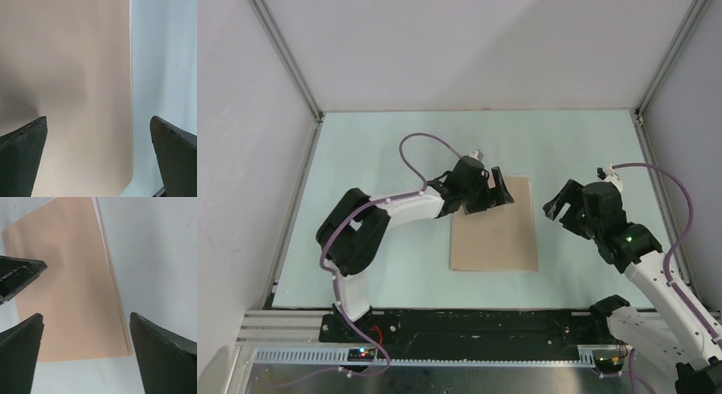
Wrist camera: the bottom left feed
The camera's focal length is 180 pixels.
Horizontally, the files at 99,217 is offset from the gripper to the right.
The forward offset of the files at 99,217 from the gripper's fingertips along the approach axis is 21.6 centimetres.
